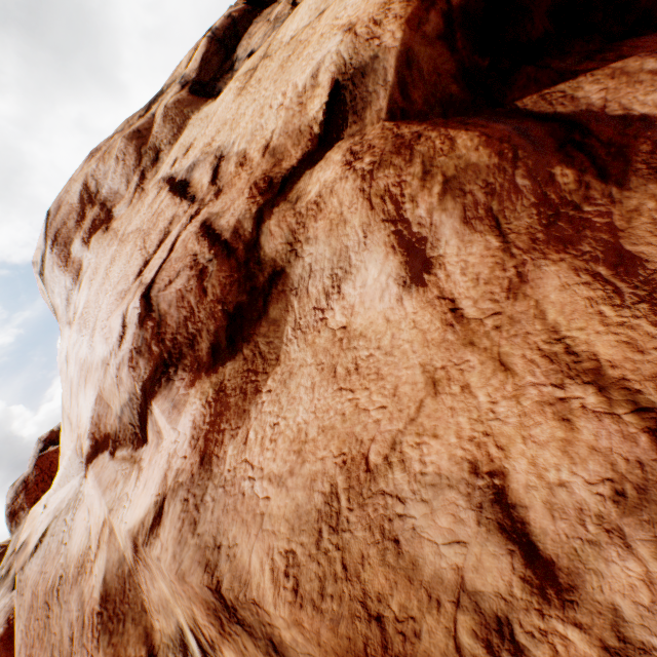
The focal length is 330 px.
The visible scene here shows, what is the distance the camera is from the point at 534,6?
3.29 metres

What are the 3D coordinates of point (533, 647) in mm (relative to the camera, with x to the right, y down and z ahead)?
(755, 1175, 1211)

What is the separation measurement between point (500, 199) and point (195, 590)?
3.40m

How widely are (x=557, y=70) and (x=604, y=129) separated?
104cm

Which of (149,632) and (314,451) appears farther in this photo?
(149,632)

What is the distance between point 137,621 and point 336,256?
12.7 ft

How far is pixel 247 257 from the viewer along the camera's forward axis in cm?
344

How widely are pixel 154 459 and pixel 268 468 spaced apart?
1.67m

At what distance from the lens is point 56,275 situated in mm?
8016

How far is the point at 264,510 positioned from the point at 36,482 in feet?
49.6

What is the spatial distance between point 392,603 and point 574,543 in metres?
0.81

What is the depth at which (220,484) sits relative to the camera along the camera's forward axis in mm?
2553

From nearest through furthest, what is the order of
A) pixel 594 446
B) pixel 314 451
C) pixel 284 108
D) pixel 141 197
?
pixel 594 446 → pixel 314 451 → pixel 284 108 → pixel 141 197

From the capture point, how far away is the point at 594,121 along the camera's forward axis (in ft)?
7.93

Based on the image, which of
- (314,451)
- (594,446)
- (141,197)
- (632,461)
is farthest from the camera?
(141,197)

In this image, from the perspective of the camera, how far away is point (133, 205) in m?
7.02

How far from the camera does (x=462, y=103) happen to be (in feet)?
10.2

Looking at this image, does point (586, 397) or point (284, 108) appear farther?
point (284, 108)

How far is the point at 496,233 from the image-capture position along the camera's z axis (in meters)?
2.26

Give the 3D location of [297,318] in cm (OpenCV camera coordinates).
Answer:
(-29, -9, 309)

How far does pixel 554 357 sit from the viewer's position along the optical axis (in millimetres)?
1700

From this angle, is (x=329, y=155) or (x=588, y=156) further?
(x=329, y=155)

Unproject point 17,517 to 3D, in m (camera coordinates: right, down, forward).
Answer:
(-10.58, 6.45, 11.20)
